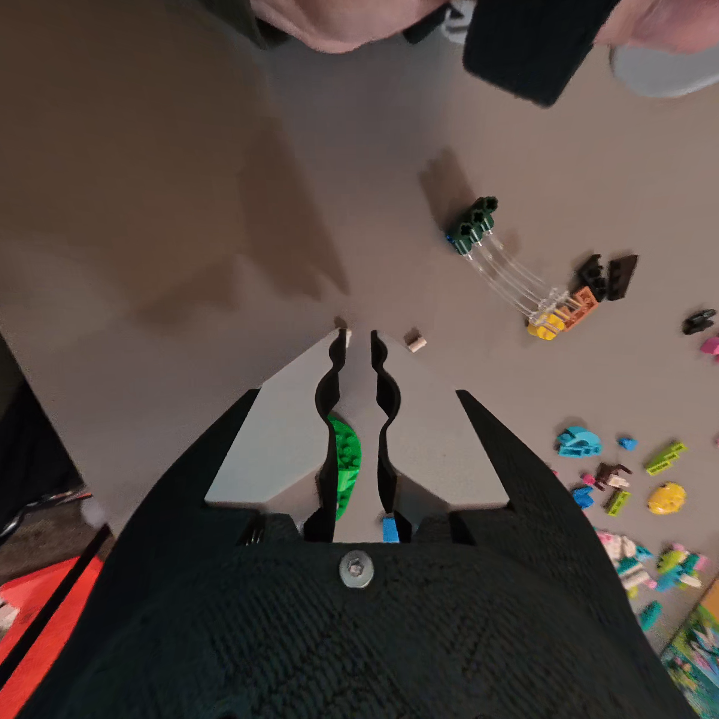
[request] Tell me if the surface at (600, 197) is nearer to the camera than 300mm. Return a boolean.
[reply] True
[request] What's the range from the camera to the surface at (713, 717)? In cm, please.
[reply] About 30.5cm.
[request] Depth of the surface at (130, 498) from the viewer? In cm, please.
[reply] About 18.2cm.
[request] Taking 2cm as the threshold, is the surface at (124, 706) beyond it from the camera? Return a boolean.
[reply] True
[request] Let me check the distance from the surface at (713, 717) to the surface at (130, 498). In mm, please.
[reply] About 581mm.
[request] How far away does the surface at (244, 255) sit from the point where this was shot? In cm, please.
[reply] About 14.8cm.
